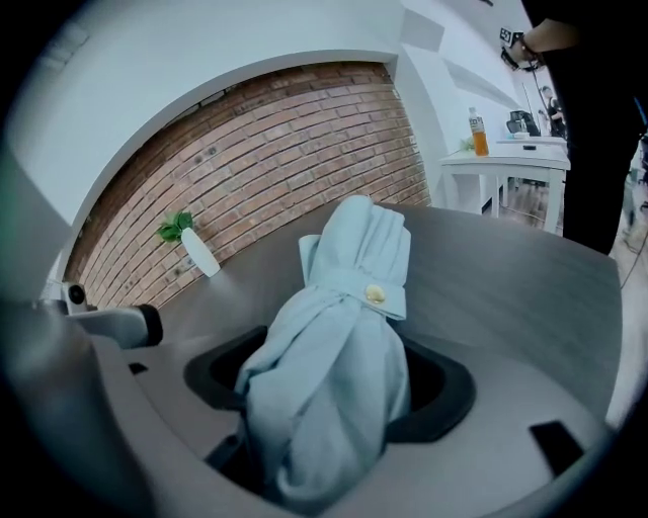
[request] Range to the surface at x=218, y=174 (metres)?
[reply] 0.527 metres or so.
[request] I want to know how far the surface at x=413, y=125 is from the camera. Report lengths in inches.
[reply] It's about 27.0 inches away.
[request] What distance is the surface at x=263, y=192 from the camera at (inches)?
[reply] 24.1 inches from the camera.
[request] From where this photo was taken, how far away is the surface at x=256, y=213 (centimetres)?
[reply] That's 63.3 centimetres.
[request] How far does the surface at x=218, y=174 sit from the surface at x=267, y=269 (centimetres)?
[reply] Somewhere around 52.7 centimetres.
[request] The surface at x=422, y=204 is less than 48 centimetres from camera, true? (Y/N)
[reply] N
